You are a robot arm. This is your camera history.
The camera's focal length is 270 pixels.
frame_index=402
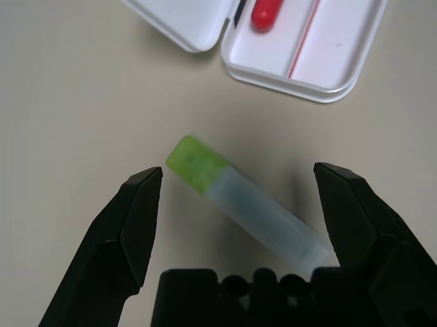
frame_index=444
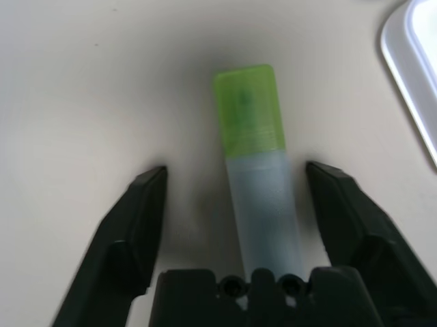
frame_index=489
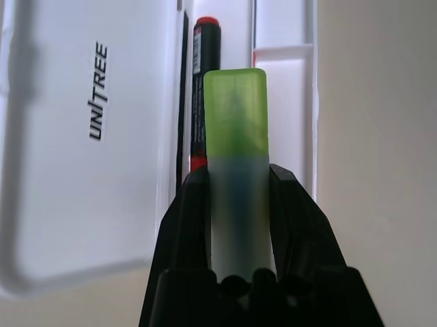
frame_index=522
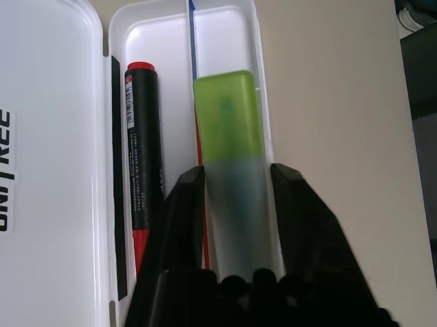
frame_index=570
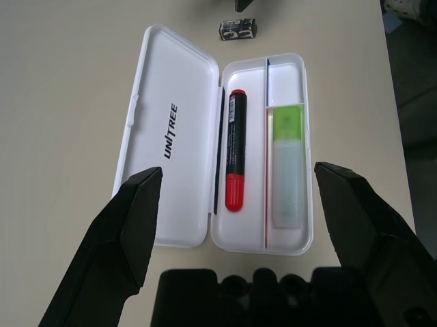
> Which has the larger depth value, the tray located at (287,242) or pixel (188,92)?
pixel (188,92)
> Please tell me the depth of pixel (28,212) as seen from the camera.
approximately 320 millimeters
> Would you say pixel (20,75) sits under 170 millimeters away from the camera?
no
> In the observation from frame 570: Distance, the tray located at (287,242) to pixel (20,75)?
approximately 466 millimeters
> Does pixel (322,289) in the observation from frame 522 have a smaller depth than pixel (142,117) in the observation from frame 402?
yes
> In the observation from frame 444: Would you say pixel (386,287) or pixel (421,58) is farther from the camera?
pixel (421,58)
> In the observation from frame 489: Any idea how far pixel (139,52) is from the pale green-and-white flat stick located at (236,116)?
approximately 93 millimeters
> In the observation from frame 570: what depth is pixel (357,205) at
approximately 85 millimeters
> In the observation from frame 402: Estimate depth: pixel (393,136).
approximately 155 millimeters
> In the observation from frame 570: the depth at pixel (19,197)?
approximately 333 millimeters
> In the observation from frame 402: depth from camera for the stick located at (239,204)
approximately 165 millimeters
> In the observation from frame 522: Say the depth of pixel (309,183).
approximately 144 millimeters
